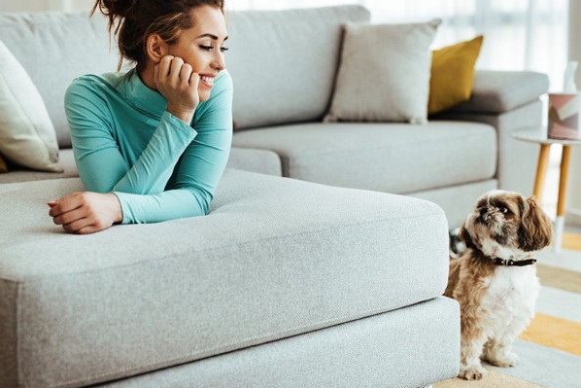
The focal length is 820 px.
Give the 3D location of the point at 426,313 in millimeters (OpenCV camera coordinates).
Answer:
(291, 257, 1761)

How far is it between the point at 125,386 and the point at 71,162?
130cm

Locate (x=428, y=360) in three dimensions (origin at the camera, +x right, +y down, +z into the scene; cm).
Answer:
(30, 36, 178)

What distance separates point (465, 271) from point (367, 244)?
21.8 inches

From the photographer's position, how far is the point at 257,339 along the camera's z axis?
1.51m

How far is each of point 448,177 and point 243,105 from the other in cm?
89

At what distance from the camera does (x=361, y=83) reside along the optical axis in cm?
354

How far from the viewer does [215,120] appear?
6.19ft

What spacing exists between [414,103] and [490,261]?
1.46m

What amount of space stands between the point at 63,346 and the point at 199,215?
55cm

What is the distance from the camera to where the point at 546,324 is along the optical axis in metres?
2.48

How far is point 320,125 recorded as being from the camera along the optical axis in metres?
3.44

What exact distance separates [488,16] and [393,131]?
5.22ft

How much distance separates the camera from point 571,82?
308 cm

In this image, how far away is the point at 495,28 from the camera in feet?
14.5

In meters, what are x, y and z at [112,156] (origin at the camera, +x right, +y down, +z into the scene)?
(-0.40, -0.08, 1.82)

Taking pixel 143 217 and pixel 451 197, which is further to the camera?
pixel 451 197

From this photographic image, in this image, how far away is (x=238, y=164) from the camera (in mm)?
2784

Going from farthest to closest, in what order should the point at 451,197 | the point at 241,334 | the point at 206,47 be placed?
1. the point at 451,197
2. the point at 206,47
3. the point at 241,334

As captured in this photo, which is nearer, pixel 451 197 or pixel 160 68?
pixel 160 68

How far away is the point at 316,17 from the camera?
12.3ft

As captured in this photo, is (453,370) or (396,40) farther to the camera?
(396,40)

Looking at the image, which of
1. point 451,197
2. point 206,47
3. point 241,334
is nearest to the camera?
point 241,334
